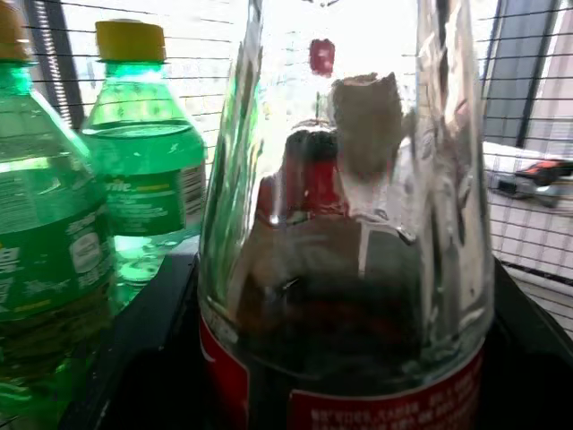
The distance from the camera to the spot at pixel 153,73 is 160 millimeters.
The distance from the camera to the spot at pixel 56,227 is 114 millimeters.
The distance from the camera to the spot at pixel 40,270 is 112 millimeters.
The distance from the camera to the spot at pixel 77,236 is 120 millimeters.
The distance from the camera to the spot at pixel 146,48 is 152 millimeters.
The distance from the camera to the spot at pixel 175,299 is 65 millimeters.
